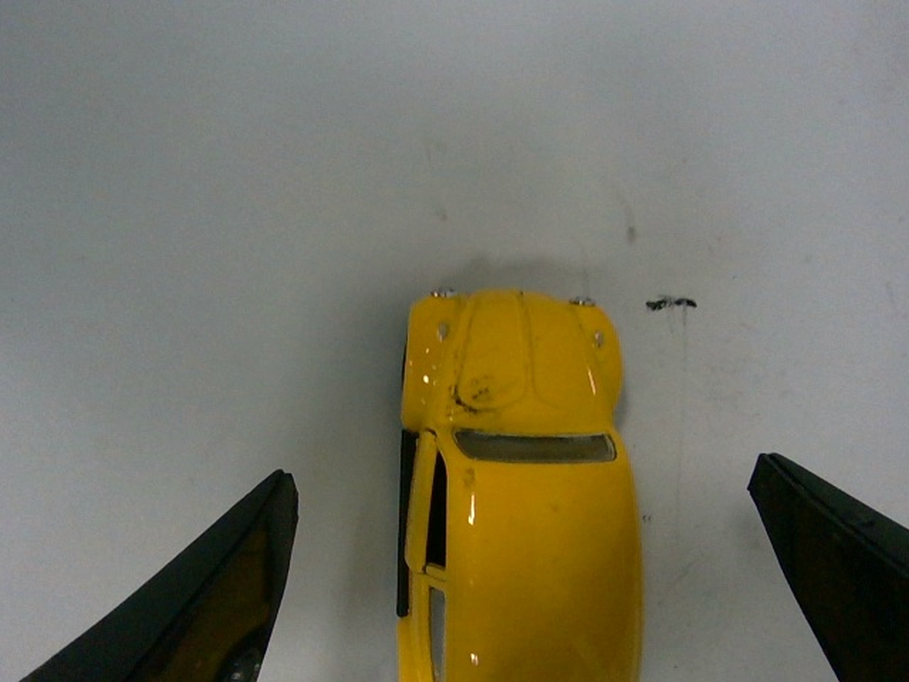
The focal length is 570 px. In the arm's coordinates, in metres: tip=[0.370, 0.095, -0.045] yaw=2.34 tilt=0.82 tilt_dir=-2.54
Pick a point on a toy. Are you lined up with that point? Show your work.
Toy: pixel (519, 485)
Spot straight below the gripper: (499, 474)
Error right in the picture ~ 0.002 m
Error up in the picture ~ -0.002 m
Picture right, in the arm's axes = (cos(yaw), sin(yaw)) = (cos(2.34), sin(2.34)) = (-0.696, 0.718)
Picture up, in the arm's axes = (-sin(yaw), cos(yaw)) = (-0.718, -0.696)
Move = error right * picture right + error up * picture up = 0.002 * (-0.696, 0.718) + (-0.002) * (-0.718, -0.696) = (0.000, 0.003) m
Goal = tip + move = (0.370, 0.095) + (0.000, 0.003) = (0.370, 0.098) m
Distance to move = sqrt(0.000**2 + 0.003**2) = 0.003 m
Lined up (within 0.02 m)? 0.003 < 0.02, so yes
